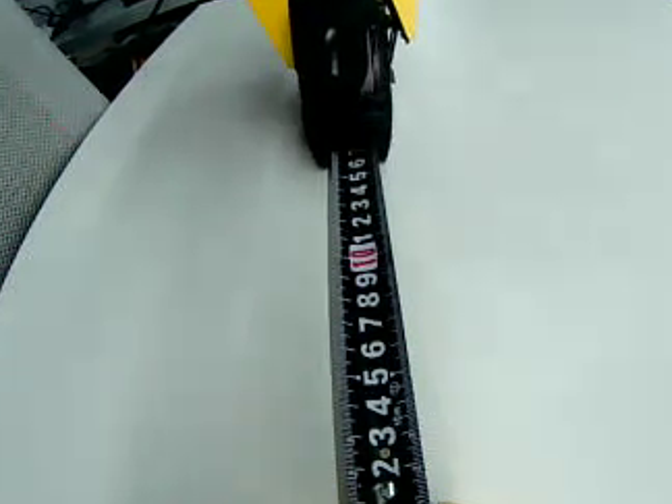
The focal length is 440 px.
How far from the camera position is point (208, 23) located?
44.8cm

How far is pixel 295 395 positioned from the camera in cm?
14.9

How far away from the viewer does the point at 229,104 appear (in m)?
0.294

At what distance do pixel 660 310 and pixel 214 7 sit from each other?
0.576 m

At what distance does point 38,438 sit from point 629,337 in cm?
25.4

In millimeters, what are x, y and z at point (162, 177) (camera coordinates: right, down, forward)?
(-105, -47, 250)

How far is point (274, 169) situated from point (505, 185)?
0.390 feet

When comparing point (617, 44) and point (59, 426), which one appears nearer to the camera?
point (59, 426)

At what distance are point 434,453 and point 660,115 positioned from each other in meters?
0.268

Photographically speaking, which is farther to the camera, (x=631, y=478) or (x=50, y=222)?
(x=50, y=222)

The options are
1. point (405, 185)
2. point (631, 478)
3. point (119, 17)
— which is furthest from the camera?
point (119, 17)

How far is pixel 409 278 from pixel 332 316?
0.119 ft

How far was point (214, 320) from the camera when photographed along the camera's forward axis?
17.6 centimetres

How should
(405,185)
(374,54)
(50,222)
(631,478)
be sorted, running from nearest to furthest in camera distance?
(631,478), (374,54), (405,185), (50,222)

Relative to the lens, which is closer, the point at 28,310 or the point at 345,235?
the point at 345,235

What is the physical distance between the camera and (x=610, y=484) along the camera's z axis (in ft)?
0.353

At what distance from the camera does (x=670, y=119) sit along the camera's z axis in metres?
0.226

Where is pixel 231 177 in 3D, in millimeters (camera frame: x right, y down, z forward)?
(-58, -41, 235)

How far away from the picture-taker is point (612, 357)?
0.445 ft

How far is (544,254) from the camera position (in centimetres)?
17.1

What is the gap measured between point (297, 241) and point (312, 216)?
1.6 cm

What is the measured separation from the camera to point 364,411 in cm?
12.7

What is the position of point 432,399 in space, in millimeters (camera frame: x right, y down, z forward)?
(32, 49, 140)
